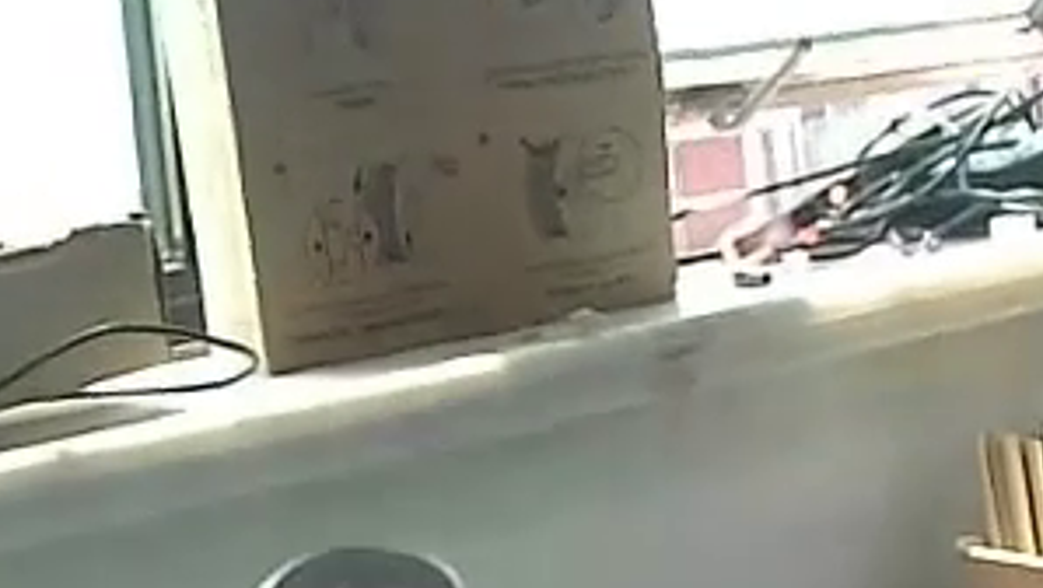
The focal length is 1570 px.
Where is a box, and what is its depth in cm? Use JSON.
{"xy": [404, 22], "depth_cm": 58.4}
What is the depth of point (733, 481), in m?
0.640
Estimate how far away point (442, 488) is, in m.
0.576
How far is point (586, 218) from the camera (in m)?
0.628
